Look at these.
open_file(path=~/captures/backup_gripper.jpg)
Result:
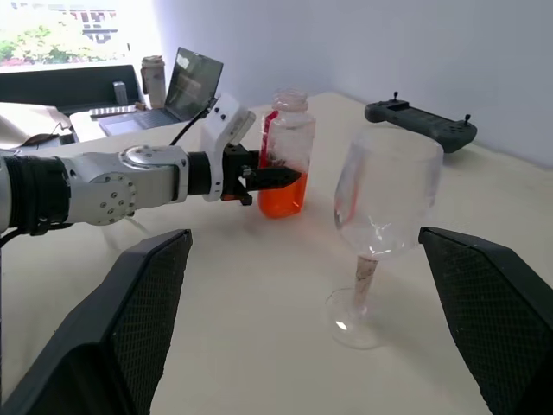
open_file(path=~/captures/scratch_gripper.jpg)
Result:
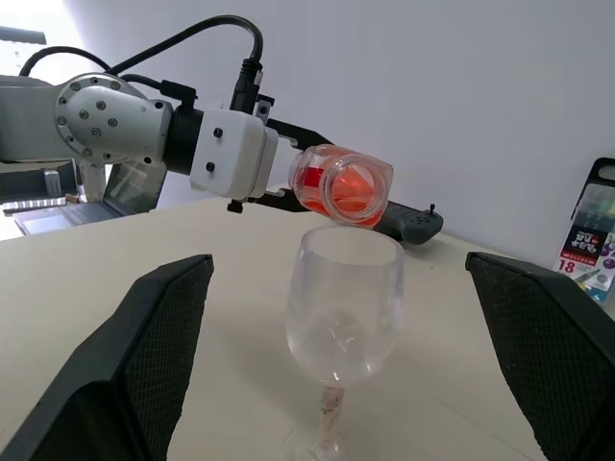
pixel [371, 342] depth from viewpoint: 22 cm
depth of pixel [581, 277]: 49 cm
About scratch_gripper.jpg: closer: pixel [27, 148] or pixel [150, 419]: pixel [150, 419]
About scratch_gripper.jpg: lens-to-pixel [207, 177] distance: 23 cm
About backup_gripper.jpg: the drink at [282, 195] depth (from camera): 42 cm
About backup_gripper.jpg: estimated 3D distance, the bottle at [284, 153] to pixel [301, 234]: 10 cm
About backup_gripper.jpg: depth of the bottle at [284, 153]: 38 cm
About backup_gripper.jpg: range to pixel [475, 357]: 8 cm
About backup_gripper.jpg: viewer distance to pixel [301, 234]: 41 cm
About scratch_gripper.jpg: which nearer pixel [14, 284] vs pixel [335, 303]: pixel [335, 303]
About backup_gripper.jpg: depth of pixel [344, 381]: 26 cm
